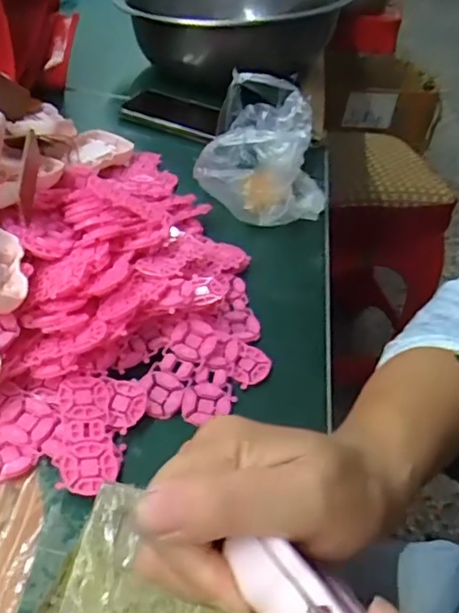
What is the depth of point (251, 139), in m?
0.518
